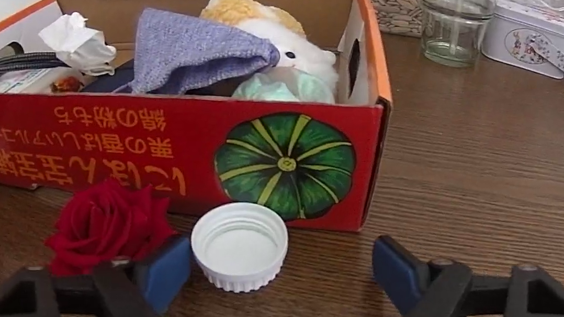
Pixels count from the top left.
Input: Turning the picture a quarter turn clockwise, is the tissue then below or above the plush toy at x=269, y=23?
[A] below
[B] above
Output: B
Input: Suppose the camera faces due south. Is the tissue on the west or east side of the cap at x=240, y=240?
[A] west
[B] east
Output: B
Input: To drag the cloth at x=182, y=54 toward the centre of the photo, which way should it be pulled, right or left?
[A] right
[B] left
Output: A
